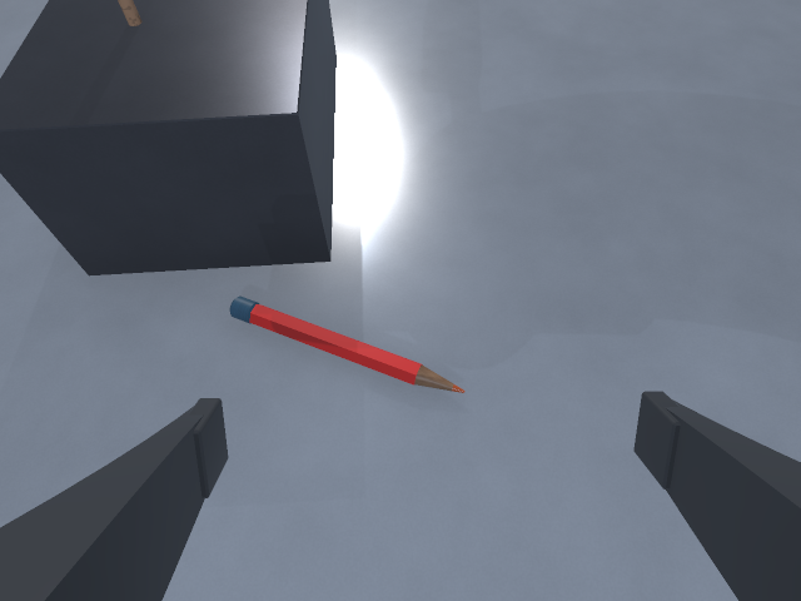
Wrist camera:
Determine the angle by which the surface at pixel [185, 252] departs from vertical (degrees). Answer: 0°.
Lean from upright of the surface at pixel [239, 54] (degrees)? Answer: 90°.
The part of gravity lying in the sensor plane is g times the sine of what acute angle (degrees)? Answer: 34°.
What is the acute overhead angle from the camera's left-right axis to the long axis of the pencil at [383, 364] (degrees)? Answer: 23°.
